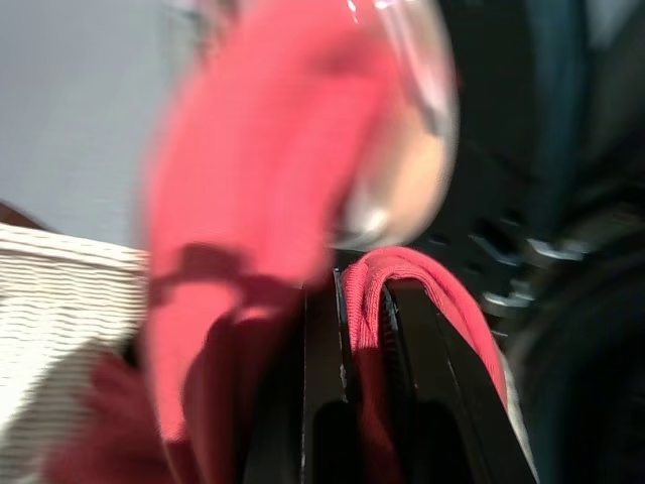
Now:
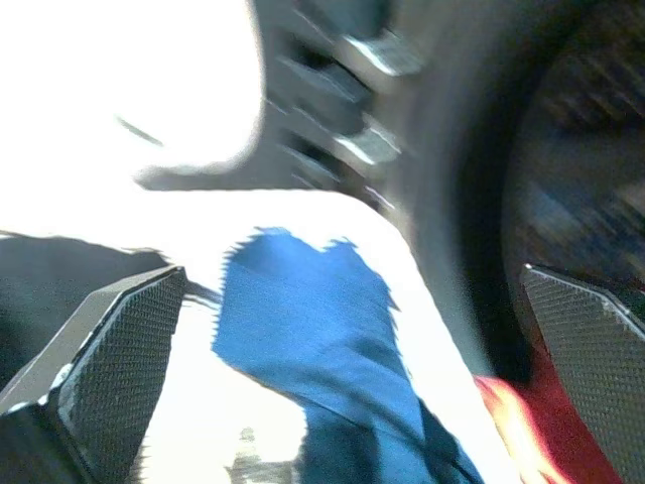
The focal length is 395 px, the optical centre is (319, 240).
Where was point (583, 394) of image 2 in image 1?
on the gripper
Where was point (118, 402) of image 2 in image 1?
on the gripper
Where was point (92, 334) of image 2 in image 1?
on the gripper
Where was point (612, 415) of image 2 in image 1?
on the gripper
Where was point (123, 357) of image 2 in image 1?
on the gripper
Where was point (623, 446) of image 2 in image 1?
on the gripper
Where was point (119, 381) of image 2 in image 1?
on the gripper
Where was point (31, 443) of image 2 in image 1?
on the gripper
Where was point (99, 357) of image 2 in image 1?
on the gripper
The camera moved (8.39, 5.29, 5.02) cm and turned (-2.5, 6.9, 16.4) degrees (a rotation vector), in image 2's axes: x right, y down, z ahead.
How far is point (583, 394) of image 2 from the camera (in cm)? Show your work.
Match in image 1: it moves with the camera, so can't triangulate
Estimated depth ≈ 9.2 cm
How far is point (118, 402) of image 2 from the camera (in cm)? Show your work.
Match in image 1: it moves with the camera, so can't triangulate
Estimated depth ≈ 7.3 cm
